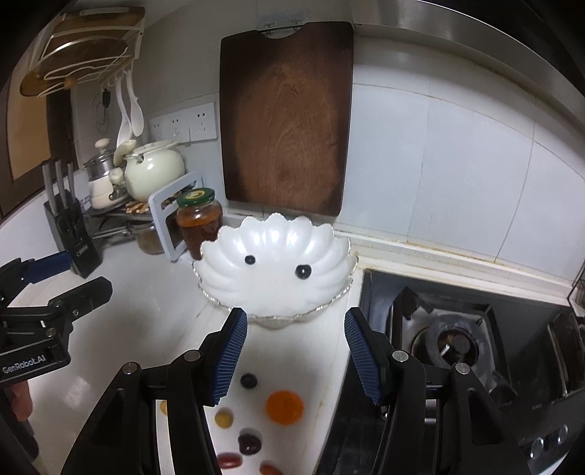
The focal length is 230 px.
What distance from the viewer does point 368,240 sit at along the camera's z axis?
0.469 meters

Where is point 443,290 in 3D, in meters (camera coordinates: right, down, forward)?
(0.300, 0.079, 0.384)

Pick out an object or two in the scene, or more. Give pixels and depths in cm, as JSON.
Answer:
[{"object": "white scalloped bowl", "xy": [322, 241], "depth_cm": 46.5}, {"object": "gas stove", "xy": [457, 340], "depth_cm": 23.8}, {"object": "orange fruit", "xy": [284, 406], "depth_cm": 20.8}, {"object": "dark berry", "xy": [249, 380], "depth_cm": 25.2}]

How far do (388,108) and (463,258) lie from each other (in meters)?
0.358

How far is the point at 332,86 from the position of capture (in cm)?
30.3

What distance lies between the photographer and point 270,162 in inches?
16.58

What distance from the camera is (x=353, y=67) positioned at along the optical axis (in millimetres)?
289

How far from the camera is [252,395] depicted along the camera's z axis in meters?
0.245

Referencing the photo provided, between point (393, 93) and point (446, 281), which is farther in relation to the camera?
point (446, 281)

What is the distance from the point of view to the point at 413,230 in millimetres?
432

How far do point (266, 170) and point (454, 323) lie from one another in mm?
439

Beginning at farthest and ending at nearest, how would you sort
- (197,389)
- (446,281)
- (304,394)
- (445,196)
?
1. (446,281)
2. (445,196)
3. (304,394)
4. (197,389)

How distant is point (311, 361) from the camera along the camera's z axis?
291 mm

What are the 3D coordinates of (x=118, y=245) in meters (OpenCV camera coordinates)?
(-0.539, -0.017, 0.529)

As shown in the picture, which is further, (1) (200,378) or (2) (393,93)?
(2) (393,93)

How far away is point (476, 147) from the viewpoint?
0.940ft

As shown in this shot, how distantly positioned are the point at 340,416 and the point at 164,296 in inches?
14.57

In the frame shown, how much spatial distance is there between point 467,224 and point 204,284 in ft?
1.705
